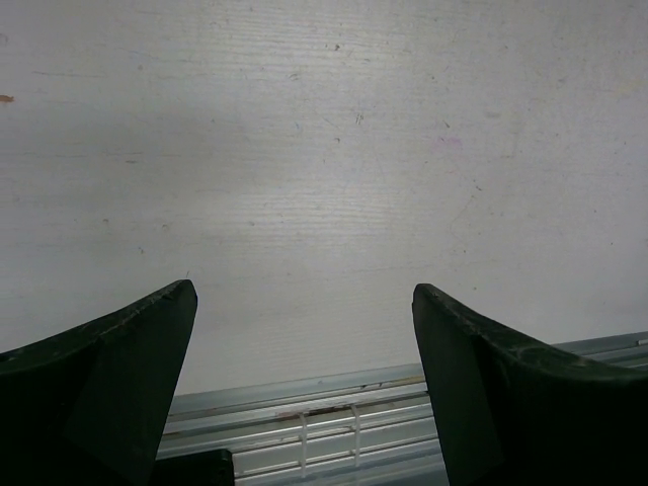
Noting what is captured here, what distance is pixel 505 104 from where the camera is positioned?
11.13 inches

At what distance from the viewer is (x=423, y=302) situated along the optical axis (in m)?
0.136

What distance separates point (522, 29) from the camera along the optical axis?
26.7cm

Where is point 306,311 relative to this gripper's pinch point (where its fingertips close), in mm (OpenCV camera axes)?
(-2, 32, 150)

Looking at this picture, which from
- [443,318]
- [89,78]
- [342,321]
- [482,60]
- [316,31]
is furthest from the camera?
[342,321]

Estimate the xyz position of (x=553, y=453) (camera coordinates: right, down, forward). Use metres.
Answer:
(0.039, 0.034, 0.064)

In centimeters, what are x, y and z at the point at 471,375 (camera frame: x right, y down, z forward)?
(3.7, 3.0, 9.3)

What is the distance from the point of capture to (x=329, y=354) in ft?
1.049

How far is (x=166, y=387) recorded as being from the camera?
125 mm

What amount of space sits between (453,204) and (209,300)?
19.3cm

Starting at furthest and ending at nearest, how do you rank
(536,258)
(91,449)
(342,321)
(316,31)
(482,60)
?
(536,258), (342,321), (482,60), (316,31), (91,449)

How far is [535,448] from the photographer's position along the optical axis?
2.66 inches

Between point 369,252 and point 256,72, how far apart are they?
144 mm

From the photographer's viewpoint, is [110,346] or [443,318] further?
[443,318]

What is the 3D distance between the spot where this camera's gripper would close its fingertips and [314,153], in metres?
0.135

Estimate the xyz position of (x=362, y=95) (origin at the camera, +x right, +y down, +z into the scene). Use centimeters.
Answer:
(3.0, -9.7, 25.5)

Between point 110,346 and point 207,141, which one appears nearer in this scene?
point 110,346

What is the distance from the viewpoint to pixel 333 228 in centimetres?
28.2

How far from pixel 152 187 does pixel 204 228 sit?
4.0 centimetres

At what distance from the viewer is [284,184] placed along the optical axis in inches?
10.31

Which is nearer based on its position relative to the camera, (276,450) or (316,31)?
(316,31)

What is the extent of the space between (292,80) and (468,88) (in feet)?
0.404

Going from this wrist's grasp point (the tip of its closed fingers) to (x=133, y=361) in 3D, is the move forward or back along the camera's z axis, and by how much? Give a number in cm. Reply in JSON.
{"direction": "back", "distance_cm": 4.7}

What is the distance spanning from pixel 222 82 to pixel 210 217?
0.270 ft

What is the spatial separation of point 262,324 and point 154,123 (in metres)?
0.154

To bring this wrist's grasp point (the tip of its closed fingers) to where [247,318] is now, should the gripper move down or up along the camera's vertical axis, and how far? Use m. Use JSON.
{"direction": "down", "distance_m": 0.035}

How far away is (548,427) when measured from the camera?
0.062m
